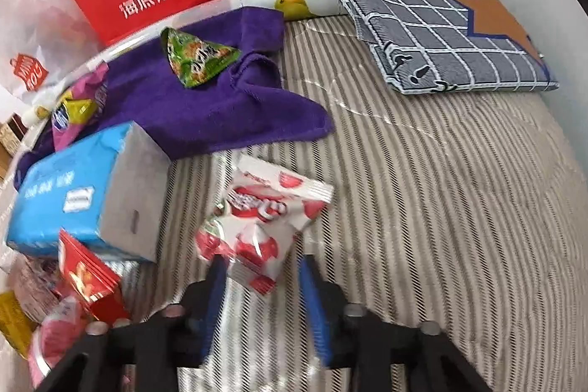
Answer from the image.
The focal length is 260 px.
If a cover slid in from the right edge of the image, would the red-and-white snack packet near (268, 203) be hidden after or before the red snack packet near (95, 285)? before
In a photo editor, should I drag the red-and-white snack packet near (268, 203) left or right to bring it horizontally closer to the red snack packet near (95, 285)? left
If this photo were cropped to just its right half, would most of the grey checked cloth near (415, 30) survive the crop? yes
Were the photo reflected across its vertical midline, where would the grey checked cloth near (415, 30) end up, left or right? left
